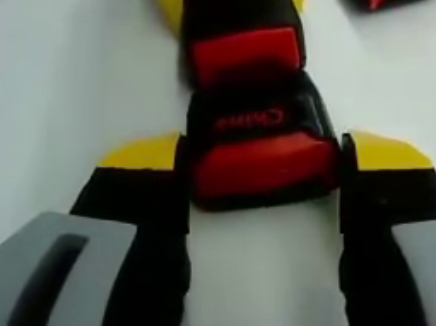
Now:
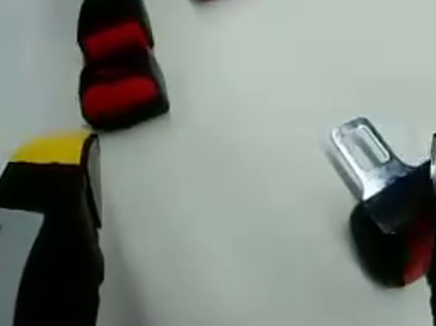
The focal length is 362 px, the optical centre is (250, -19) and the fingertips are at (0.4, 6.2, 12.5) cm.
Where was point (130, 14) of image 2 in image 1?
[271, 16]
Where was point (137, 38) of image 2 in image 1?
[286, 54]
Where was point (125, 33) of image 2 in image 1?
[267, 44]
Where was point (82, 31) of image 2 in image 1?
[191, 29]
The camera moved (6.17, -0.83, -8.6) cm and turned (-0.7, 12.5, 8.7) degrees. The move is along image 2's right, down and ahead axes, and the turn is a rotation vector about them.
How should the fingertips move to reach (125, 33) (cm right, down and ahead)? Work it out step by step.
Same point in image 1: (267, 44)
Lens distortion: too large to triangulate
Estimated depth ≈ 22.5 cm
Right of the camera ≈ -8.2 cm
Down from the camera ≈ 3.4 cm
Offset = (right, down, depth) - fingertips = (-8.2, 3.4, 22.5) - (0.4, 6.2, 12.5) = (-8.6, -2.8, 10.0) cm
Between the fingers? no
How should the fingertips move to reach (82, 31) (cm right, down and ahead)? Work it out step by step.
Same point in image 1: (191, 29)
Lens distortion: too large to triangulate
Estimated depth ≈ 22.5 cm
Right of the camera ≈ -11.4 cm
Down from the camera ≈ 3.4 cm
Offset = (right, down, depth) - fingertips = (-11.4, 3.4, 22.5) - (0.4, 6.2, 12.5) = (-11.8, -2.8, 10.0) cm
Between the fingers? no
